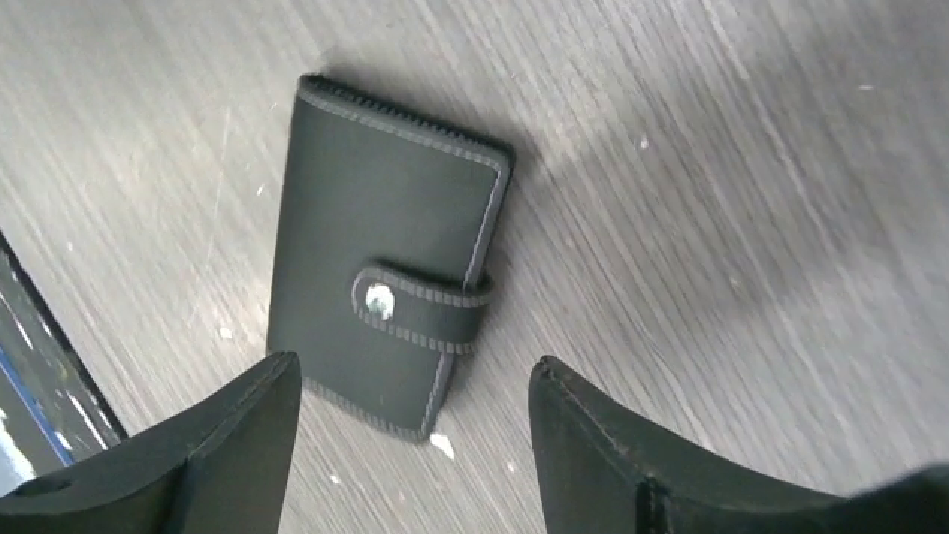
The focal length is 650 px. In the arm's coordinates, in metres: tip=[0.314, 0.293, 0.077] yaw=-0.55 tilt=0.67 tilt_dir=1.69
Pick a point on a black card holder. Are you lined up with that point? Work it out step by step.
Black card holder: at (396, 180)
Going straight down, the gripper lands at: (490, 293)
Offset right in the image ≈ -0.029 m
Offset up in the image ≈ 0.032 m
Image right, in the arm's axes = (cos(yaw), sin(yaw)) = (cos(-0.55), sin(-0.55)) = (0.853, -0.523)
Image up, in the arm's axes = (-sin(yaw), cos(yaw)) = (0.523, 0.853)
Move = offset right × image right + offset up × image up = -0.029 × (0.853, -0.523) + 0.032 × (0.523, 0.853) = (-0.008, 0.042) m
Goal = tip + move = (0.314, 0.293) + (-0.008, 0.042) = (0.306, 0.335) m
Length of the move = √((-0.008)² + 0.042²) = 0.043 m
Lined up (within 0.02 m)? 0.043 ≥ 0.02, so no
